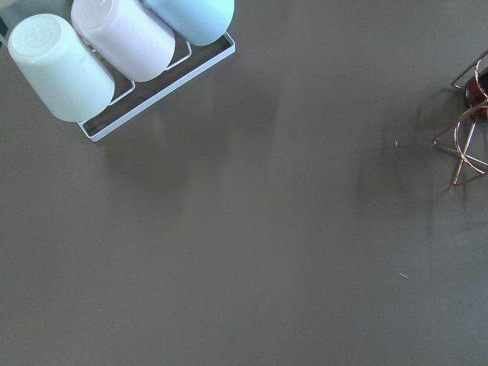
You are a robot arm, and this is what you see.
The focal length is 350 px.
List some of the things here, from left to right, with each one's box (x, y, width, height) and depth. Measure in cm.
white plastic cup: [8, 14, 106, 108], 33.9 cm
white plastic cup: [72, 0, 103, 82], 35.0 cm
white cup rack: [78, 33, 158, 109], 47.1 cm
light blue cup: [143, 0, 92, 46], 37.2 cm

